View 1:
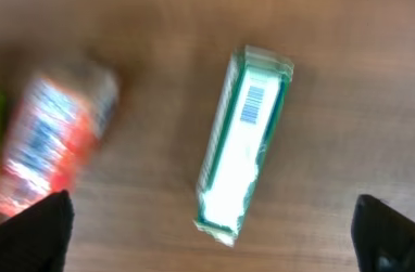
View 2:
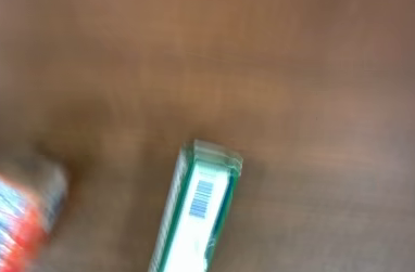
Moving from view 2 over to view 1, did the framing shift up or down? down
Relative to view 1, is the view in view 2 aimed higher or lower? higher
